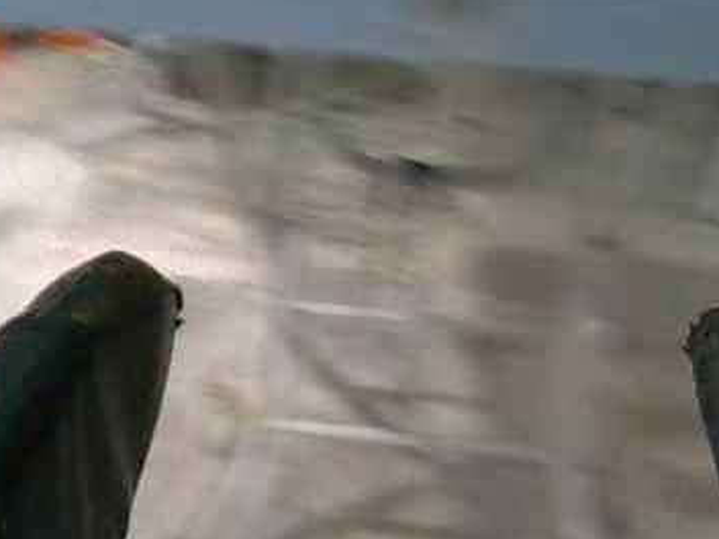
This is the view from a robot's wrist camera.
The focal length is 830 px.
Input: Distance of the spot at pixel <472, 3> from the lens? Roughly is fine.
Output: 36 centimeters.
Input: Distance of the spot at pixel <276, 295> from the lens? Roughly is fine.
Output: 89 centimeters.
Input: Distance of the spot at pixel <168, 352> from the lens? Roughly is fine.
Output: 10 centimeters.
